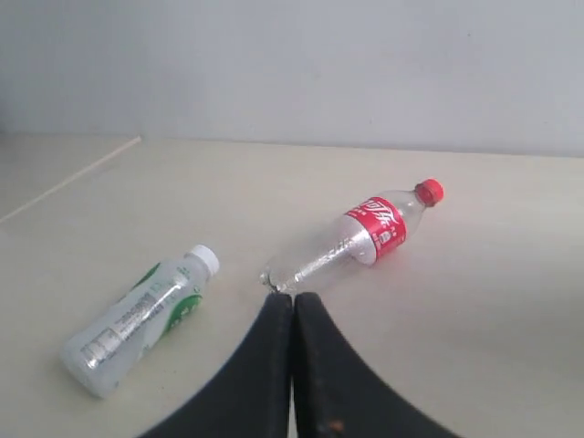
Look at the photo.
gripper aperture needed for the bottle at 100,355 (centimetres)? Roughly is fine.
5
